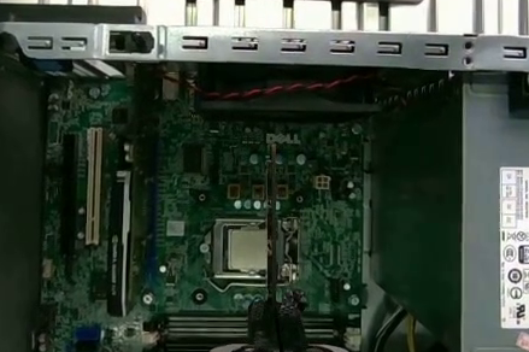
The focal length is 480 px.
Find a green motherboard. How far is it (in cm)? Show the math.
Pixel: (158, 235)
Opposite edges: (44, 233), (362, 244)
Span in the image = sqrt((362 - 44)**2 + (244 - 233)**2) = 318 px
Physical span ~ 24.4 cm
Distance = focal length * physical span / span in the image = 480 * 24.4 / 318 = 36.8 cm
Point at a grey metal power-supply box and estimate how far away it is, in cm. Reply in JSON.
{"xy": [499, 246], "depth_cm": 23.1}
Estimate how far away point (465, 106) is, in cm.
23.3
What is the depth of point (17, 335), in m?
0.32
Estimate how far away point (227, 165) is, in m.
0.37
